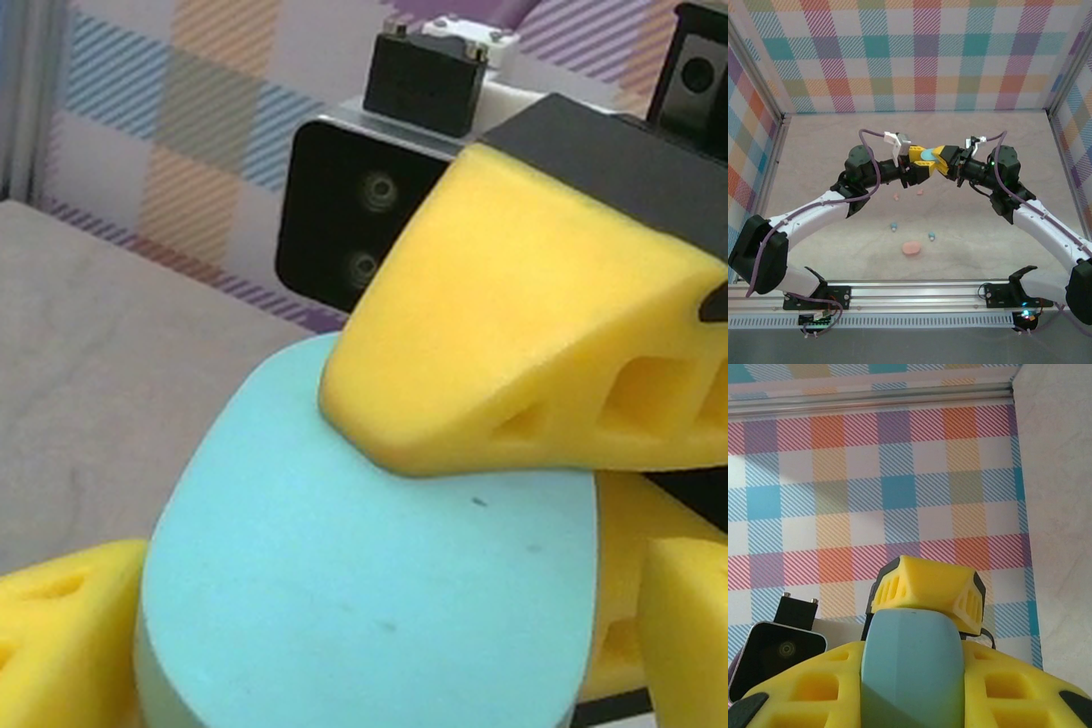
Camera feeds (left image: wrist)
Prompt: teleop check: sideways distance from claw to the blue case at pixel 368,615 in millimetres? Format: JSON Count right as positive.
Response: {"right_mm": -3}

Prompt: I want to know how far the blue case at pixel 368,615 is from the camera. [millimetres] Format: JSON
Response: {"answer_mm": 72}

